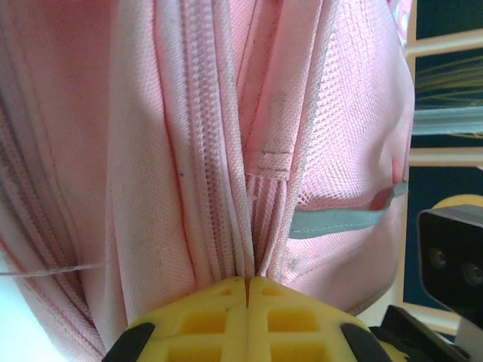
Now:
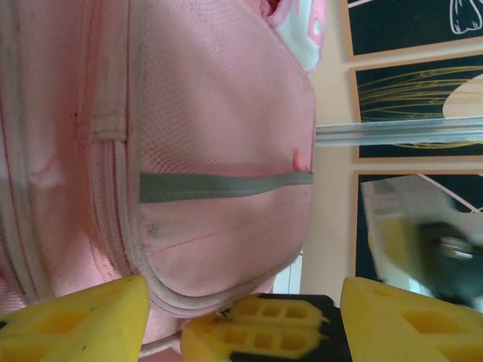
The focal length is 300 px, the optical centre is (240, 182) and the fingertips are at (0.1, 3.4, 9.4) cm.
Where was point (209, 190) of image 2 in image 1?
[343, 224]
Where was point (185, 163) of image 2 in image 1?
[323, 196]
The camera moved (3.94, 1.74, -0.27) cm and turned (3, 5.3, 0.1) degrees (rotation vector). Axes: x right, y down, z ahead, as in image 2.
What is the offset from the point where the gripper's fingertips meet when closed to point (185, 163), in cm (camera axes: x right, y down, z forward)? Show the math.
In image 1: (323, 196)
Lens distortion: small
With the camera's turn undone = (323, 196) rotated by (-3, -5.3, -0.1) degrees = (294, 211)
Shift in x = 294 - 185 = 109 px
Pixels from centre = 294 - 240 = 54 px
Depth = (focal length * move right - pixels from centre * move ahead) / shift = (300 * 3.94 - 54 * (-0.27)) / 109 = (1182 - (-14.58)) / 109 = 1196.58 / 109 = 11.0 cm
Right of the camera = (x - centre x) * depth / focal length = (185 - 240) * 11.0 / 300 = -2.0 cm
Down from the camera = (y - centre y) * depth / focal length = (163 - 182) * 11.0 / 300 = -0.7 cm
Offset = (right, down, depth) - fingertips = (-2.0, -0.7, 11.0) - (0.1, 3.4, 9.4) = (-2.1, -4.1, 1.6) cm
Between the fingers? no
